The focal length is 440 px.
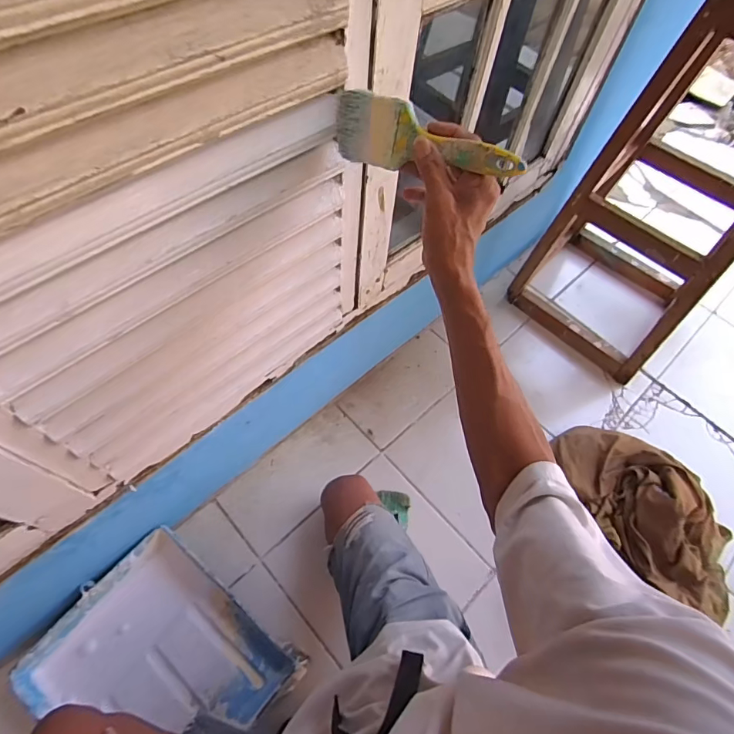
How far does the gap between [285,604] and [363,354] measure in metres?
0.55

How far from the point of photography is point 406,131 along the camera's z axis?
417 mm

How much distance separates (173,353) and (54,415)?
132 mm

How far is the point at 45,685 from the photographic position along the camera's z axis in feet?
2.30

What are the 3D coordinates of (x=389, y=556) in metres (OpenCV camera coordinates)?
(0.034, 0.285, 0.657)

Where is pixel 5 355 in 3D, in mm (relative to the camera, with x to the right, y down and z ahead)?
(-306, -9, 369)

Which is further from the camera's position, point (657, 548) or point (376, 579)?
point (657, 548)

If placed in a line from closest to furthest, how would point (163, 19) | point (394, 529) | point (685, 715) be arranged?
point (685, 715)
point (163, 19)
point (394, 529)

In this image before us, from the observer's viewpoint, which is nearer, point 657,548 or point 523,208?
point 657,548

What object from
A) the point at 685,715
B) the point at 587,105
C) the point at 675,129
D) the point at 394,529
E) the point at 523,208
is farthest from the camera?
the point at 675,129

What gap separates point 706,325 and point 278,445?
1.22 meters

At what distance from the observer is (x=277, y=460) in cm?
93.7

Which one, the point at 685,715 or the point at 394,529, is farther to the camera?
the point at 394,529

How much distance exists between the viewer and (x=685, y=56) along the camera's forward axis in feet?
2.21

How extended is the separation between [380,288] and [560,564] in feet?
1.89

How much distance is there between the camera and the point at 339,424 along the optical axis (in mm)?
979

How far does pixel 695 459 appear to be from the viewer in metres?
1.04

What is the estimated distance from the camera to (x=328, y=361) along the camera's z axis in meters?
1.01

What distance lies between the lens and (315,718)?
0.48 m

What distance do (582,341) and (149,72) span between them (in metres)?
1.05

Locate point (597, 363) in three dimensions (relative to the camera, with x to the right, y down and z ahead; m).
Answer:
(0.572, -0.009, 1.086)

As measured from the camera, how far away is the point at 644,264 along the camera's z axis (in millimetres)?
1211

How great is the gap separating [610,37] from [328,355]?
79.8cm
